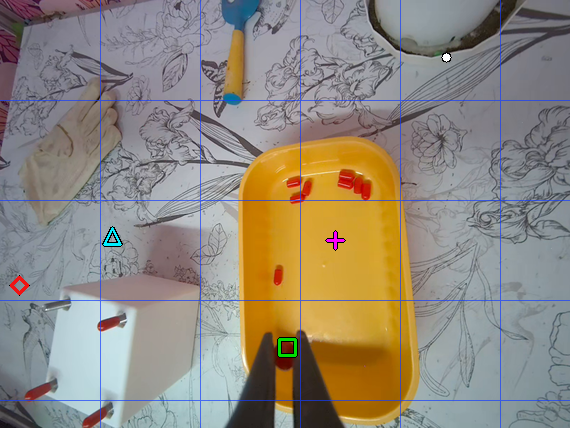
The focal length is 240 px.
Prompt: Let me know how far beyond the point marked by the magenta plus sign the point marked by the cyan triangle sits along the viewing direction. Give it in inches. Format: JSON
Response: {"value_in": 4.0}

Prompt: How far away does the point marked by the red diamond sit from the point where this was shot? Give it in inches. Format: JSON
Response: {"value_in": 17.7}

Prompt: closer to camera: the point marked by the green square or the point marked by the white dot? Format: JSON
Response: {"value": "point marked by the green square"}

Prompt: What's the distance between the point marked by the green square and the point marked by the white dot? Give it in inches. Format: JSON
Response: {"value_in": 13.0}

